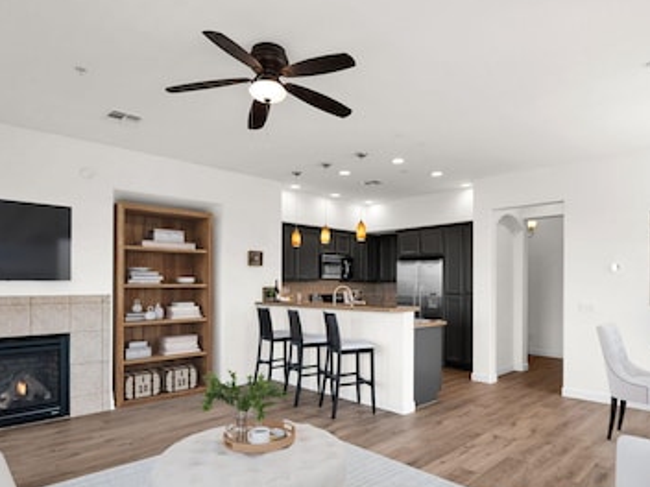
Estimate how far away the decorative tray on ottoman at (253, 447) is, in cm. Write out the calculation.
Edges: (222, 444), (297, 434)
Actual span ≈ 37.6 cm
Span in the image = √((297 − 222)² + (444 − 434)²) = 76 px
Focal length ≈ 460 px
Depth = focal length × actual span / span in the image = 460 × 37.6 / 76 = 227.6 cm
